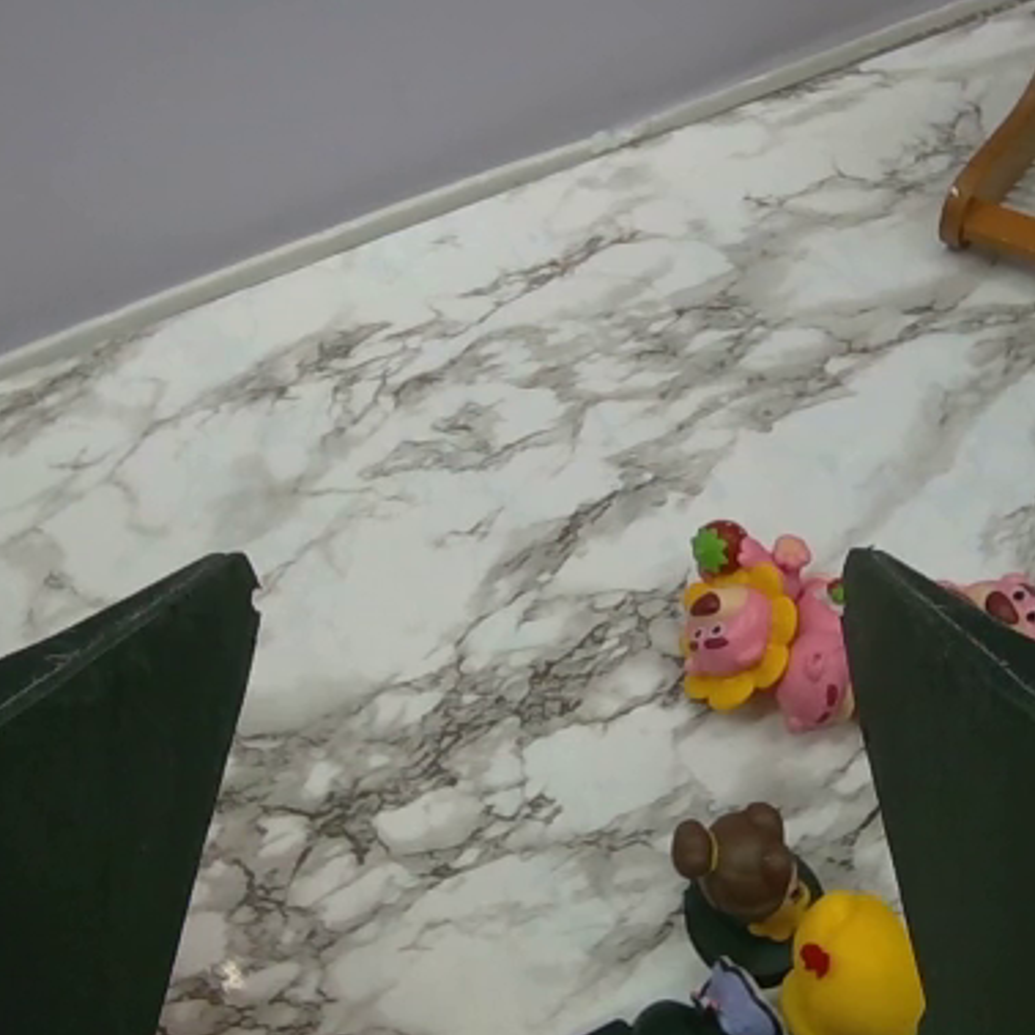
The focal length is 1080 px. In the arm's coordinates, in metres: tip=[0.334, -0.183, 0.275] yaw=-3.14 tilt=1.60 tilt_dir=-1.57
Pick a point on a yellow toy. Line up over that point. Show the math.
Yellow toy: at (852, 992)
Where the gripper would land: (672, 1009)
Offset right in the image ~ 0.051 m
Offset up in the image ~ -0.004 m
Image right, in the arm's axes = (cos(yaw), sin(yaw)) = (cos(-3.14), sin(-3.14)) = (-1.000, -0.002)
Image up, in the arm's axes = (-sin(yaw), cos(yaw)) = (0.002, -1.000)
Move = offset right * image right + offset up * image up = 0.051 * (-1.000, -0.002) + (-0.004) * (0.002, -1.000) = (-0.051, 0.004) m
Target = tip + move = (0.334, -0.183) + (-0.051, 0.004) = (0.283, -0.179) m
Distance to move = sqrt((-0.051)**2 + 0.004**2) = 0.051 m
Lined up before moving (within 0.02 m)? 0.051 >= 0.02, so no
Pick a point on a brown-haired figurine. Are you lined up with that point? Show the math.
Brown-haired figurine: at (748, 896)
Where the gripper would land: (672, 1009)
Offset right in the image ~ 0.025 m
Offset up in the image ~ 0.026 m
Image right, in the arm's axes = (cos(yaw), sin(yaw)) = (cos(-3.14), sin(-3.14)) = (-1.000, -0.002)
Image up, in the arm's axes = (-sin(yaw), cos(yaw)) = (0.002, -1.000)
Move = offset right * image right + offset up * image up = 0.025 * (-1.000, -0.002) + 0.026 * (0.002, -1.000) = (-0.025, -0.026) m
Target = tip + move = (0.334, -0.183) + (-0.025, -0.026) = (0.309, -0.209) m
Distance to move = sqrt((-0.025)**2 + (-0.026)**2) = 0.036 m
Lined up (within 0.02 m)? 0.036 >= 0.02, so no
